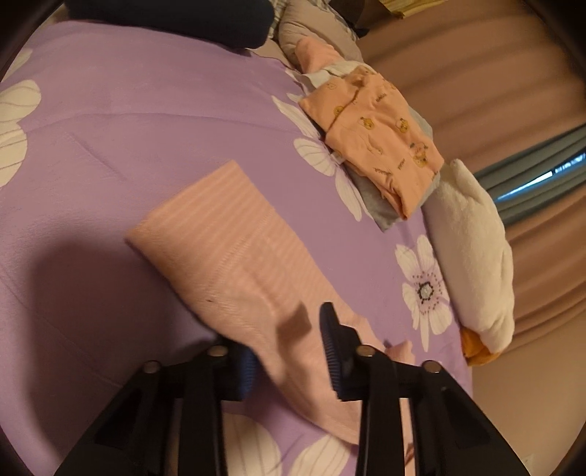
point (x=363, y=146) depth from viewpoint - 301mm
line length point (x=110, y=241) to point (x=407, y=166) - 397mm
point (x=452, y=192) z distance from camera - 385mm
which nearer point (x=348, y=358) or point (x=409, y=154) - point (x=348, y=358)
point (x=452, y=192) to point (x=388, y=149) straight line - 208mm
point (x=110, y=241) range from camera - 72mm
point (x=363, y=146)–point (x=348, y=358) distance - 311mm
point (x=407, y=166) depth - 327mm
